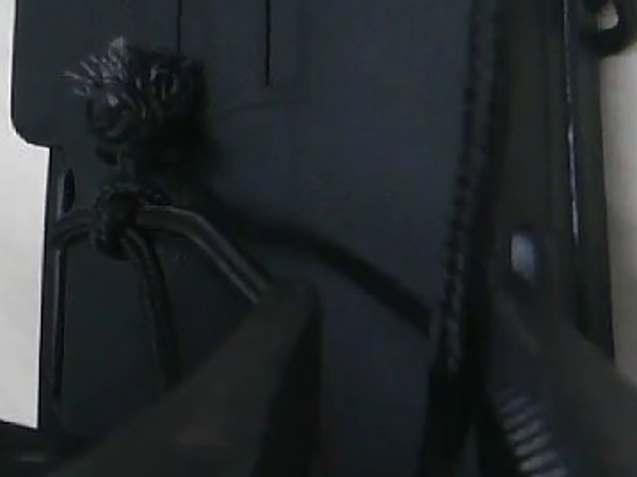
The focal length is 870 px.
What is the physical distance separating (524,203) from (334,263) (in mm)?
47

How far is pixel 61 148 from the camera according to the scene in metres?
0.283

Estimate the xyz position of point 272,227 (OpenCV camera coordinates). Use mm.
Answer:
(-11, -3, 219)

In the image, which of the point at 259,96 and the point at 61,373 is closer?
the point at 259,96

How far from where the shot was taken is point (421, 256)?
18.9 cm

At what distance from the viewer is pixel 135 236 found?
0.236 meters

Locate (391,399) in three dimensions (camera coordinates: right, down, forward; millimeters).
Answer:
(16, 35, 195)

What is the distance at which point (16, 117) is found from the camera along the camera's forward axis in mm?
300

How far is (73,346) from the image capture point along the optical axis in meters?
0.278

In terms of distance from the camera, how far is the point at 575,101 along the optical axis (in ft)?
0.652

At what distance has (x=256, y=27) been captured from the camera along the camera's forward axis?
0.732ft

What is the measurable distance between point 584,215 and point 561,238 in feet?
0.043

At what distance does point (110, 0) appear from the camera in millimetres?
267

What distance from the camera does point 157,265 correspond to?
0.780 ft

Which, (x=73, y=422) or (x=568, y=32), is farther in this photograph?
(x=73, y=422)

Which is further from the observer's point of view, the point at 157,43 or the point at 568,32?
the point at 157,43

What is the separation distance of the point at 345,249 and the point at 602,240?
0.065 m

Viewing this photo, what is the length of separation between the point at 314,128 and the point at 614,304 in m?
0.091

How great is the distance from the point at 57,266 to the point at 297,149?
107 mm

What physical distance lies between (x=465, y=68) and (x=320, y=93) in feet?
0.140

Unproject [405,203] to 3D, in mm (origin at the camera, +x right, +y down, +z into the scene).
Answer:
(19, -8, 192)
